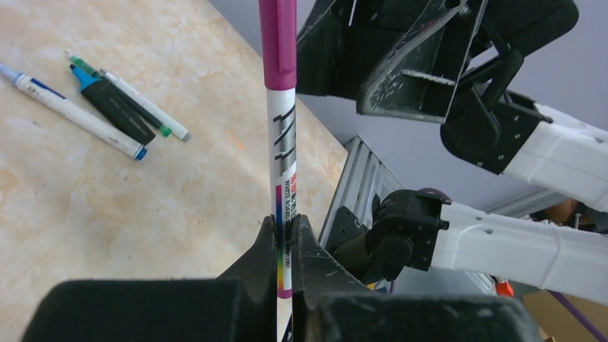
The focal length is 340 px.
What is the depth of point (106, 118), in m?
0.330
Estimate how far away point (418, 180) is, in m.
0.707
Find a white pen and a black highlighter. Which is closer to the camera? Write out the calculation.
White pen: pixel (28, 84), depth ≈ 28.3 cm
Black highlighter: pixel (99, 94), depth ≈ 32.2 cm
Compare the depths: 28.3 < 32.2
Answer: white pen
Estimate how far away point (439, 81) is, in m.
0.198
